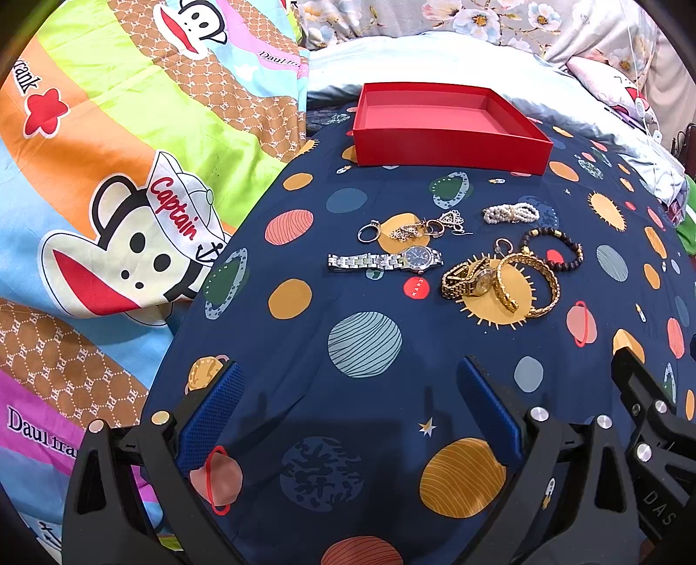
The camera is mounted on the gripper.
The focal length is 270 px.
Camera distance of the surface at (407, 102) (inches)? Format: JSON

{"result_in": 15.7}

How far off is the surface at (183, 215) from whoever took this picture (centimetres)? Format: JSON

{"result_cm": 26.1}

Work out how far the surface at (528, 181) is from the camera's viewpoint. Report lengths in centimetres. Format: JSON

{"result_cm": 24.6}

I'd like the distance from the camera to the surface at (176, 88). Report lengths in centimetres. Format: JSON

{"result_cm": 25.4}

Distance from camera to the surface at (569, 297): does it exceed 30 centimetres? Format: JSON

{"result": false}

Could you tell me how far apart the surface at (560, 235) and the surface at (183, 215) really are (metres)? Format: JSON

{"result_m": 0.403}

